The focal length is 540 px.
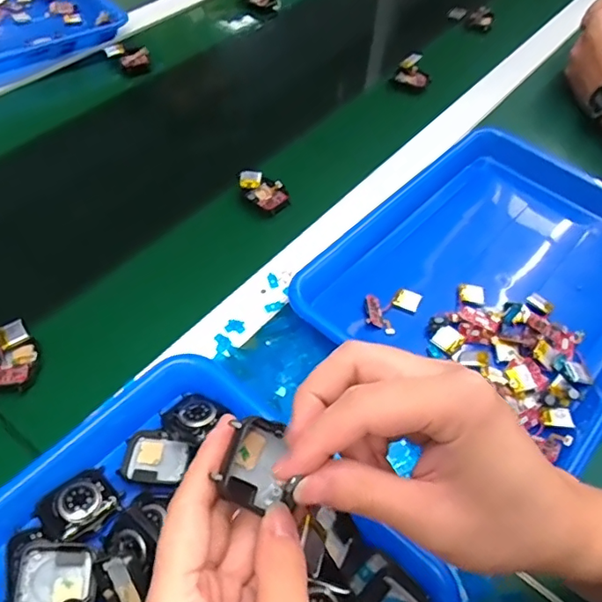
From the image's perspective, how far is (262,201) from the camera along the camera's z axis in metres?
0.525

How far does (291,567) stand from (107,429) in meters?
0.207

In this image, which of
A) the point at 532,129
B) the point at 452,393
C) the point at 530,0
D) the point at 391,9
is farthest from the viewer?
the point at 391,9

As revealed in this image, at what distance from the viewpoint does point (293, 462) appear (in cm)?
21.1

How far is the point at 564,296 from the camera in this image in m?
0.475

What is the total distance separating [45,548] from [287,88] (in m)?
1.547

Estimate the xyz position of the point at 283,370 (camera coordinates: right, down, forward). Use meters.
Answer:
(-0.013, 0.054, 0.420)

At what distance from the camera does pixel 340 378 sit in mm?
236

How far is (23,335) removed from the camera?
41.3 centimetres

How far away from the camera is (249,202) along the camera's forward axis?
523 mm

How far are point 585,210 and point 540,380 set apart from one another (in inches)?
8.86

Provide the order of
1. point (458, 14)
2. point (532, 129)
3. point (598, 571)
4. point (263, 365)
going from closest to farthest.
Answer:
point (598, 571)
point (263, 365)
point (532, 129)
point (458, 14)

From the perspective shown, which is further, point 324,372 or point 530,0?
point 530,0

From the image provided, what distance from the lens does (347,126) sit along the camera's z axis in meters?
0.582

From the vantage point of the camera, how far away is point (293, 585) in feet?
0.689

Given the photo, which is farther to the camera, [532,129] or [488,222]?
[488,222]

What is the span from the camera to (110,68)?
667mm

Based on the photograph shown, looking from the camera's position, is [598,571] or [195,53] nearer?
[598,571]

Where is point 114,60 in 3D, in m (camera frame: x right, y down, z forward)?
(-0.228, -0.295, 0.663)

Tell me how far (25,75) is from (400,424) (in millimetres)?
646

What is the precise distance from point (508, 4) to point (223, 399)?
968mm

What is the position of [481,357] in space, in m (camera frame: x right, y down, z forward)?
(0.138, 0.043, 0.413)

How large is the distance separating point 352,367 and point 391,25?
3.984 feet
